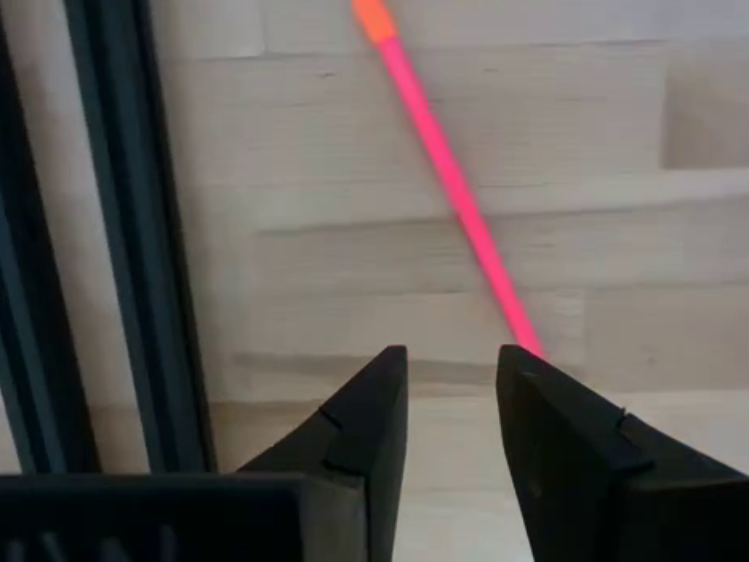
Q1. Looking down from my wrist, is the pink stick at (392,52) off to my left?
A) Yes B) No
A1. A

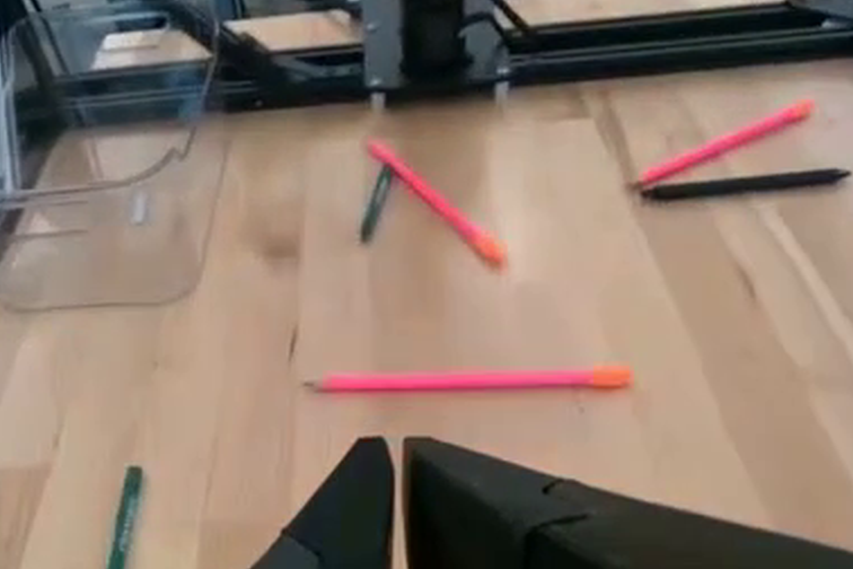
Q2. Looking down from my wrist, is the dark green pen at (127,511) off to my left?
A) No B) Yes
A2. B

